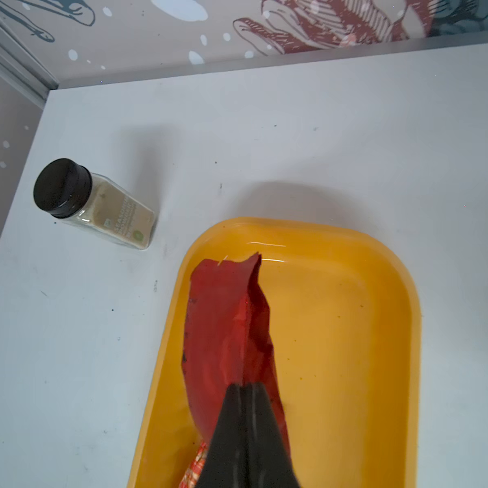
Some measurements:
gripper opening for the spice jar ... 4.2 cm
